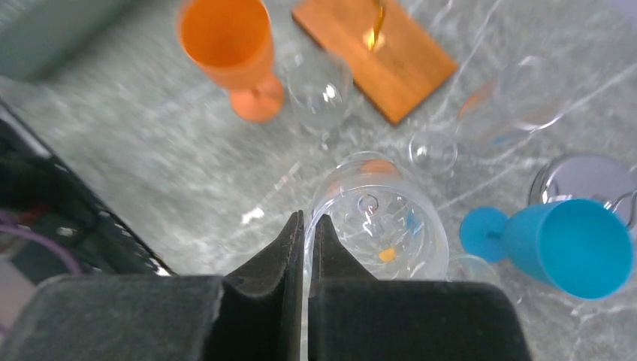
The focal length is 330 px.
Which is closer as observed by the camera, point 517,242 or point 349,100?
point 517,242

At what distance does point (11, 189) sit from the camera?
0.37 metres

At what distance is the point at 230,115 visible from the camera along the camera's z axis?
0.45 m

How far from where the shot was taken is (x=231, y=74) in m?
0.29

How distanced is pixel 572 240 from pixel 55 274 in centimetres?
60.3

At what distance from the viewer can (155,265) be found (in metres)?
0.42

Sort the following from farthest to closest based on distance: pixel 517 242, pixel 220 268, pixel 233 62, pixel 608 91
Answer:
pixel 608 91, pixel 220 268, pixel 233 62, pixel 517 242

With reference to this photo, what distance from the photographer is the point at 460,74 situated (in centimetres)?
46.2

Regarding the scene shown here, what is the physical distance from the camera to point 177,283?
0.03m

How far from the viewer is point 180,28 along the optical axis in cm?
28.8

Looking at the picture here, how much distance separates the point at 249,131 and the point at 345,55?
16.7 cm

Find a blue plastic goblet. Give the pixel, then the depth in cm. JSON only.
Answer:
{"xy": [572, 244], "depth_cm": 31.9}

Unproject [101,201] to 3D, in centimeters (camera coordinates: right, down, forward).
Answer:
(-29.8, 3.1, 43.1)

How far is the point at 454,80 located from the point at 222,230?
0.38 metres

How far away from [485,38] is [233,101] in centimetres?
37.1

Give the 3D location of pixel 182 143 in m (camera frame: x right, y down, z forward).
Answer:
(-0.193, -0.048, 0.441)

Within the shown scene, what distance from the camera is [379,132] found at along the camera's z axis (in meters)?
0.45

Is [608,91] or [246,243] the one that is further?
[608,91]

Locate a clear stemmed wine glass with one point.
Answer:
(379, 221)
